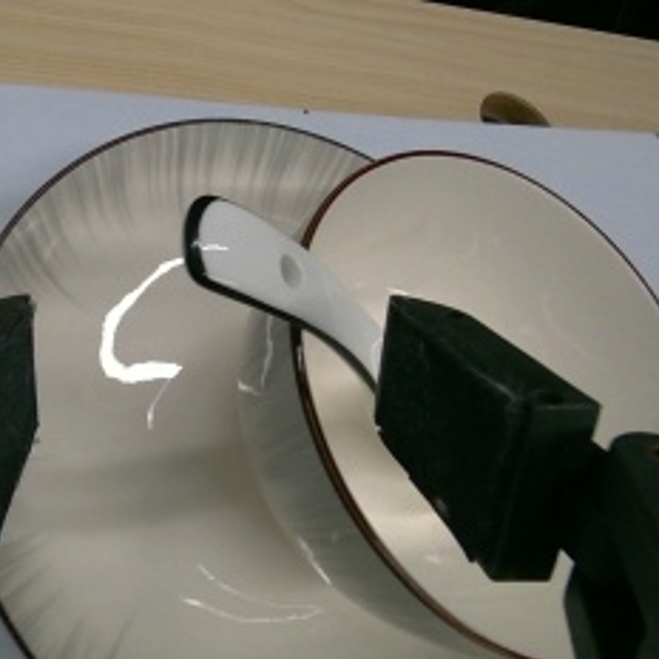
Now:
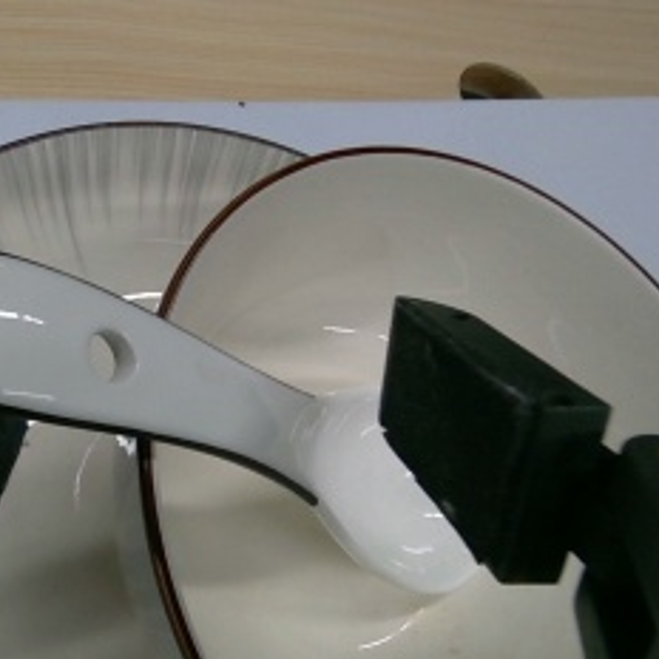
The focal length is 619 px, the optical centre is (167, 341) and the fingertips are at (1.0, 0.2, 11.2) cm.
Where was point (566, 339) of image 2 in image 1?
[558, 314]
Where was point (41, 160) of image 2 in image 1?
[167, 146]
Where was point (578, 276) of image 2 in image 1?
[577, 263]
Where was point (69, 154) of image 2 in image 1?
[188, 143]
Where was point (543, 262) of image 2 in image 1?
[553, 249]
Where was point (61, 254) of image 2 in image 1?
[171, 223]
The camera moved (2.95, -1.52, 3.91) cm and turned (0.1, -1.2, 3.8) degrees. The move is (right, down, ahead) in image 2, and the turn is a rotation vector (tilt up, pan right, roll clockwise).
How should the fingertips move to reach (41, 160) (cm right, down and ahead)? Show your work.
Match in image 1: (167, 146)
Lens distortion: small
With the camera's turn undone = (167, 146) rotated by (-0.1, 1.2, -3.8) degrees = (167, 147)
Parallax in x = 167 - 41 = 126 px
Pixels from centre = 167 - 167 = 0 px
Depth = (focal length * move right - pixels from centre * move ahead) / parallax = (619 * 2.95 - 0 * 3.91) / 126 = (1826.05 - 0) / 126 = 1826.05 / 126 = 14.5 cm
Right of the camera = (x - centre x) * depth / focal length = (41 - 167) * 14.5 / 619 = -3.0 cm
Down from the camera = (y - centre y) * depth / focal length = (160 - 341) * 14.5 / 619 = -4.2 cm
Offset = (right, down, depth) - fingertips = (-3.0, -4.2, 14.5) - (1.0, 0.2, 11.2) = (-4.0, -4.4, 3.3) cm
Between the fingers? no
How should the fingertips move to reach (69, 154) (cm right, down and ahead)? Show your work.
Match in image 1: (188, 143)
Lens distortion: small
With the camera's turn undone = (188, 143) rotated by (-0.1, 1.2, -3.8) degrees = (188, 143)
Parallax in x = 188 - 69 = 119 px
Pixels from centre = 188 - 167 = 21 px
Depth = (focal length * move right - pixels from centre * move ahead) / parallax = (619 * 2.95 - 21 * 3.91) / 119 = (1826.05 - 82.11) / 119 = 1743.94 / 119 = 14.7 cm
Right of the camera = (x - centre x) * depth / focal length = (69 - 167) * 14.7 / 619 = -2.3 cm
Down from the camera = (y - centre y) * depth / focal length = (154 - 341) * 14.7 / 619 = -4.4 cm
Offset = (right, down, depth) - fingertips = (-2.3, -4.4, 14.7) - (1.0, 0.2, 11.2) = (-3.3, -4.6, 3.5) cm
Between the fingers? no
